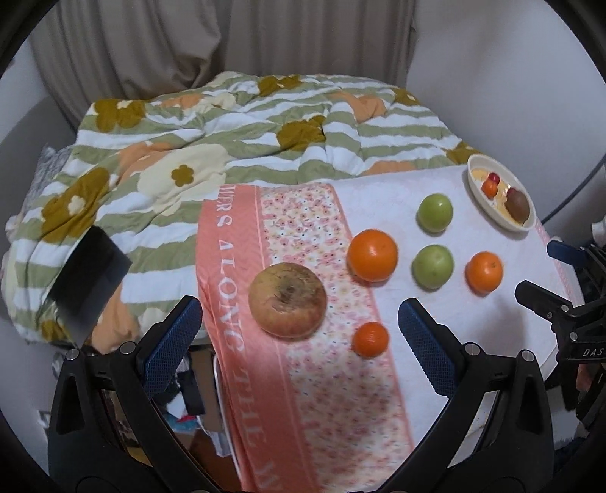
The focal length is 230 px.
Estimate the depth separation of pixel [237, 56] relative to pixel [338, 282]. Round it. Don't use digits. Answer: seventy centimetres
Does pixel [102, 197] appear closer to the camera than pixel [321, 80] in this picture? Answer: yes
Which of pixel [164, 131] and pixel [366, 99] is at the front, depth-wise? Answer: pixel [164, 131]
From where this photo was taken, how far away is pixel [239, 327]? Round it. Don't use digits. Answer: twenty-three centimetres
